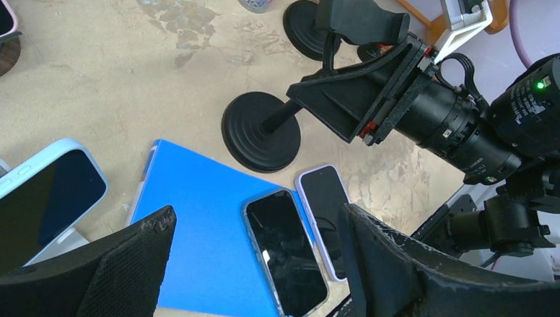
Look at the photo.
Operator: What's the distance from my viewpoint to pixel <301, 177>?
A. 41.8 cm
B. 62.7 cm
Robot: A
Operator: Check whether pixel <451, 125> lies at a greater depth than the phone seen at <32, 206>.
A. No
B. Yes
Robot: B
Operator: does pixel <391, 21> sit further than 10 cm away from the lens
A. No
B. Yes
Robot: B
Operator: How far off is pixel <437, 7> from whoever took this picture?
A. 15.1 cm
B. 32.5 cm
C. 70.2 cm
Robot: C
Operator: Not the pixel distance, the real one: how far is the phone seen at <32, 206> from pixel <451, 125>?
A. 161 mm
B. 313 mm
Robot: B
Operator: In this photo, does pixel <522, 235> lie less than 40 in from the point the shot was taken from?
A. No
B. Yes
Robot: B
